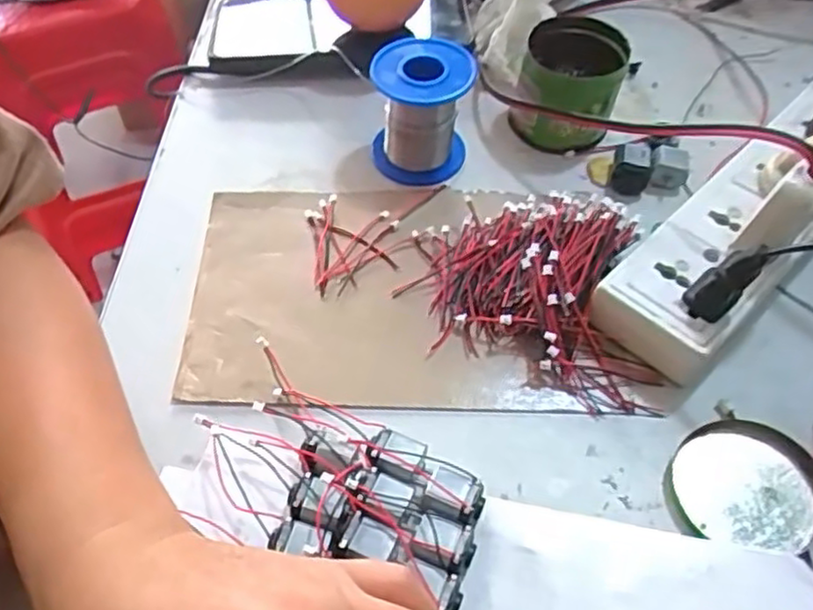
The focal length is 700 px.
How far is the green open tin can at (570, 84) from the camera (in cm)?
40.7
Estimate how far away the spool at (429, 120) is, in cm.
39.0
